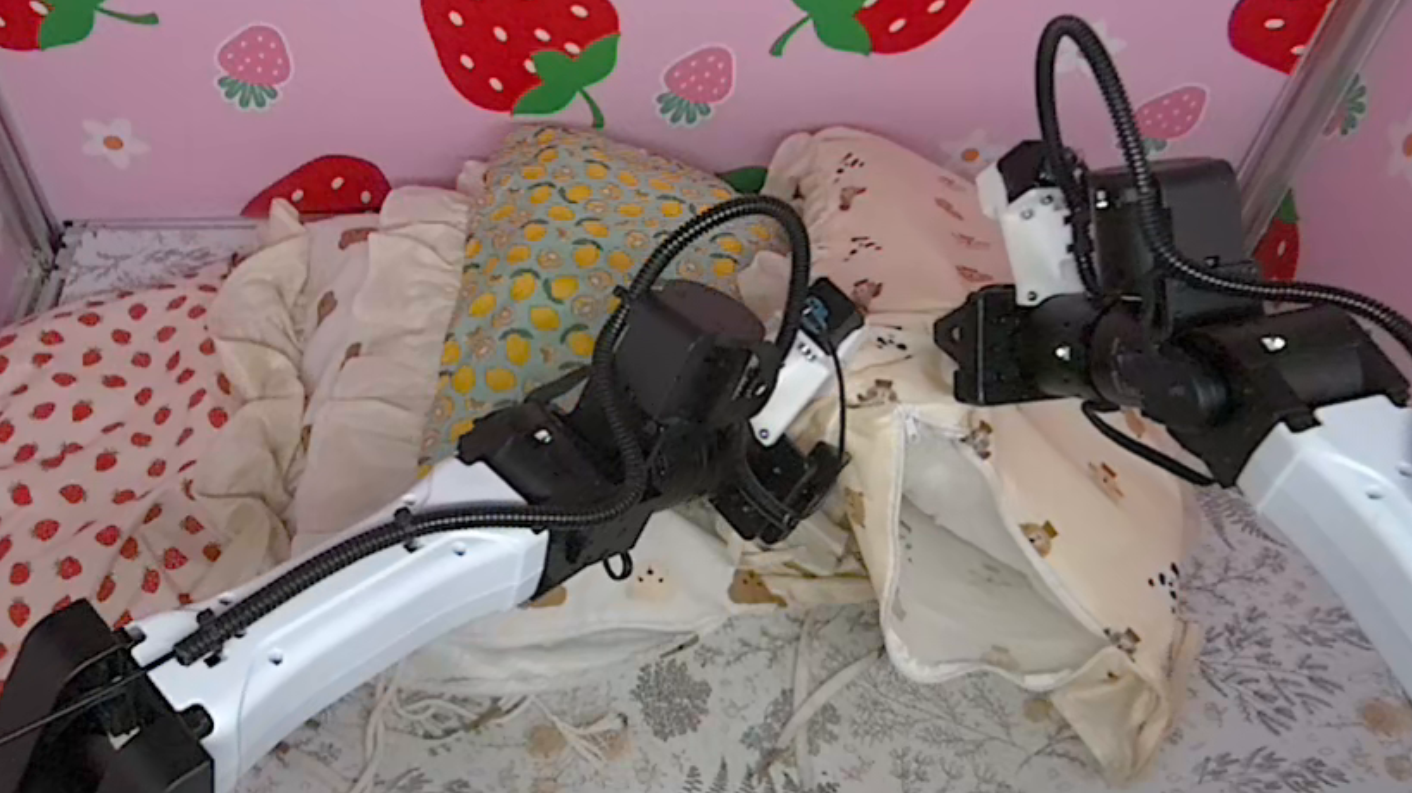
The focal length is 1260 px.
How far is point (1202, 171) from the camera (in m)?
0.595
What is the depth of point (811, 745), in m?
0.911
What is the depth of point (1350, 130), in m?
1.116
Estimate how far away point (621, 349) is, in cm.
62.0
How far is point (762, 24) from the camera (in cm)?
112.2
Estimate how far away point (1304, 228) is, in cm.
118.4
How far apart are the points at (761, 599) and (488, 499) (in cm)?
43.8
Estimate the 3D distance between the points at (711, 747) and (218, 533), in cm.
39.4
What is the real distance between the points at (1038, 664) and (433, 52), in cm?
71.8
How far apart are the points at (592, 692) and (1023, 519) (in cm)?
33.9
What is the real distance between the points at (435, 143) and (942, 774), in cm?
69.6
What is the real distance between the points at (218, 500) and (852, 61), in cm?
68.0
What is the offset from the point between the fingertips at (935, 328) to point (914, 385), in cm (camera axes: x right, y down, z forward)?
-2.1, 3.6, -2.9
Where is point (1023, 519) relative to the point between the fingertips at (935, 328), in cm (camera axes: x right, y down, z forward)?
5.1, 12.1, -1.5
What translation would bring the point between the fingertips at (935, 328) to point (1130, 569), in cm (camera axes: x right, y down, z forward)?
12.8, 15.7, 0.6
